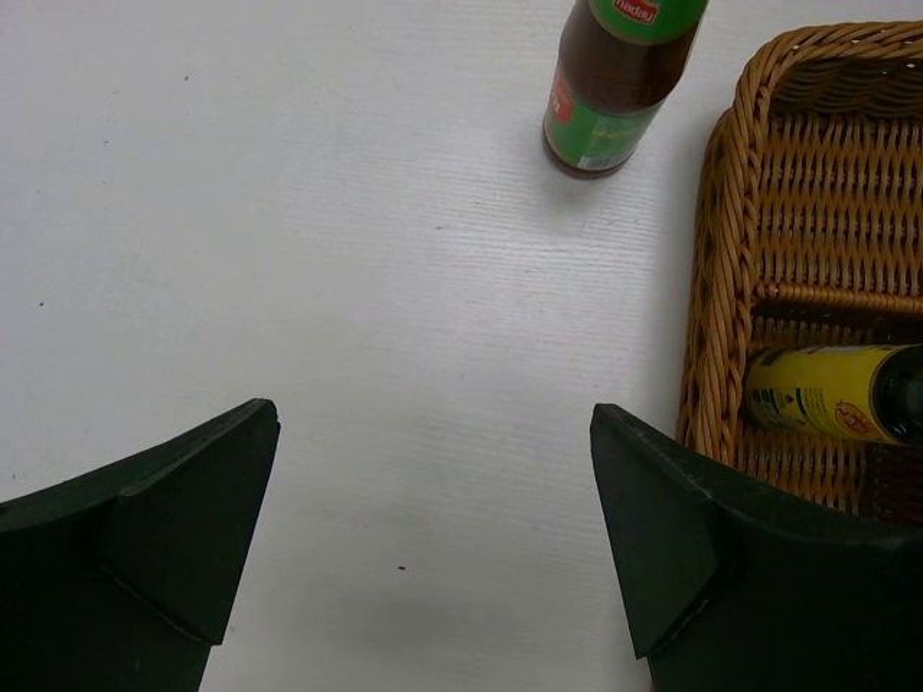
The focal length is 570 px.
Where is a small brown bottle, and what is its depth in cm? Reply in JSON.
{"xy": [623, 54], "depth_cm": 20.2}
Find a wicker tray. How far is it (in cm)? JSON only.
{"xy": [809, 216], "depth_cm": 30.4}
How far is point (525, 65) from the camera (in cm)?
32.4
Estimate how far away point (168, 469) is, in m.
0.096
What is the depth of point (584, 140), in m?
0.271
